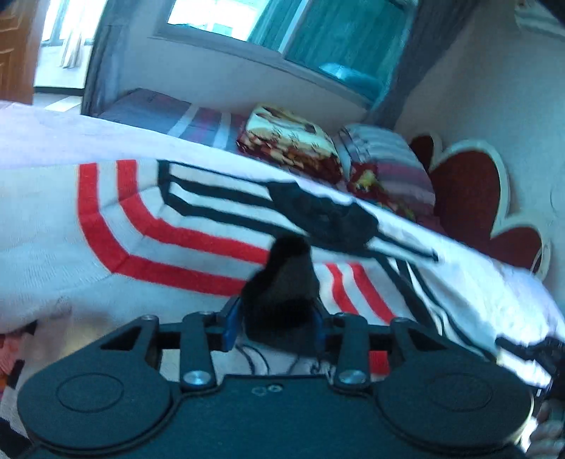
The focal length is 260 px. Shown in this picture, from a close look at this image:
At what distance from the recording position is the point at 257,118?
120.3 cm

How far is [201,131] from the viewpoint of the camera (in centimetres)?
114.2

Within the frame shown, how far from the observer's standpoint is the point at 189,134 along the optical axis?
1071mm

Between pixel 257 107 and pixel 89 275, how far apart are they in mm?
1508

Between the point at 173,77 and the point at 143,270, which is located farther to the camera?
the point at 173,77

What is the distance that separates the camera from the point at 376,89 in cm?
164.8

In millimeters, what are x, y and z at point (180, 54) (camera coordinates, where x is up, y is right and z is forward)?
(1163, -590, 1266)

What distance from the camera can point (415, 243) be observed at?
14.17 inches

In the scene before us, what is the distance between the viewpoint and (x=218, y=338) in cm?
9.6

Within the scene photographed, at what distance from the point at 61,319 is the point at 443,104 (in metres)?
2.313

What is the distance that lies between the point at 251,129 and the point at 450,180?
1.232 m

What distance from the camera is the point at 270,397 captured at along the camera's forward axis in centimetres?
5.5

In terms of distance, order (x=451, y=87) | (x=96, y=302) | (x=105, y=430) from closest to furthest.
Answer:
(x=105, y=430) < (x=96, y=302) < (x=451, y=87)

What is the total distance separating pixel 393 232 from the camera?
1.164 ft

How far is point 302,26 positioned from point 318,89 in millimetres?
474

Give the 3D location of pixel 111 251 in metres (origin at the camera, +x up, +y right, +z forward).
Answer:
(-0.008, -0.110, 0.152)

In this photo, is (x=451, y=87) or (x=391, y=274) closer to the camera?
(x=391, y=274)

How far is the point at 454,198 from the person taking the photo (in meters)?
1.308

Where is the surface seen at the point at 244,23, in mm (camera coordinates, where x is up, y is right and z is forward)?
(1488, -209, 1347)

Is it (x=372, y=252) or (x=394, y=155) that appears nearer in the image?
(x=372, y=252)

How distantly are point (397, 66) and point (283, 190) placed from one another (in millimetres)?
1768

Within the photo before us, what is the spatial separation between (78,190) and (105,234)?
64mm

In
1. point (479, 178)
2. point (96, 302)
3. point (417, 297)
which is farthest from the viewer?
point (479, 178)
